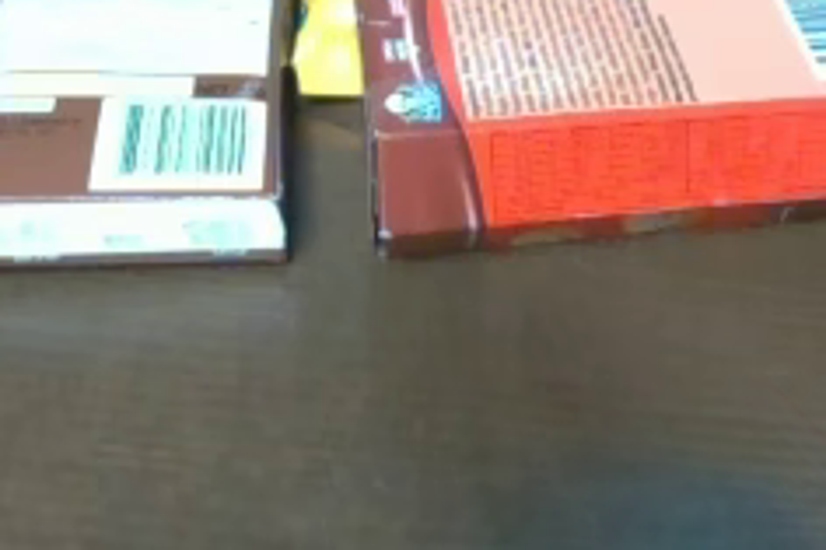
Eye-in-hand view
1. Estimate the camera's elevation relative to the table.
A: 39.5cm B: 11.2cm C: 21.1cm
C
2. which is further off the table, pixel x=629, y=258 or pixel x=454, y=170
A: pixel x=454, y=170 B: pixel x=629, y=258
A
